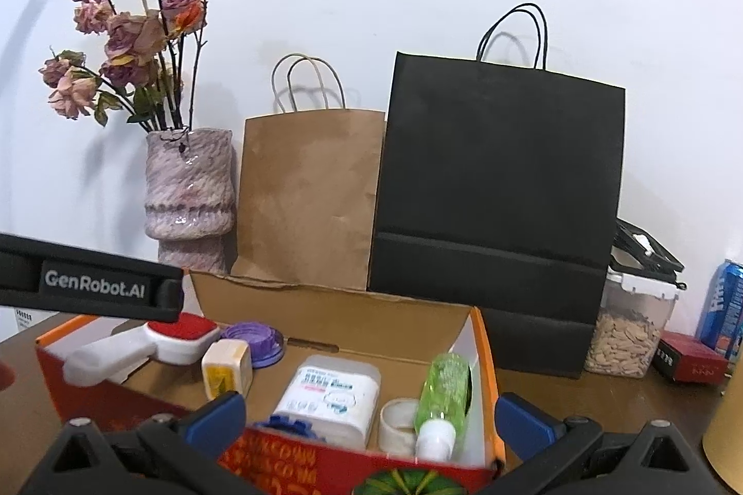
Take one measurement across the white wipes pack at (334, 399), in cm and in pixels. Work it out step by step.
Physical size ≈ 6.2 cm
Edges: (288, 387), (375, 411)
Size in pixels = √((375 - 288)² + (411 - 387)²) = 90 px
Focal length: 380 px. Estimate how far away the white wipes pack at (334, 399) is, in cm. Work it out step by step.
Distance from the camera = focal length × physical size / size in pixels = 380 × 6.2 / 90 = 26.2 cm
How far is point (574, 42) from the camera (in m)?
0.357
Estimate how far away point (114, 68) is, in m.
0.300
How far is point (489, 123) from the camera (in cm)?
33.6
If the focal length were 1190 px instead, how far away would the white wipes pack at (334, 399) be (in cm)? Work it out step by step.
Distance from the camera = focal length × physical size / size in pixels = 1190 × 6.2 / 90 = 82.0 cm
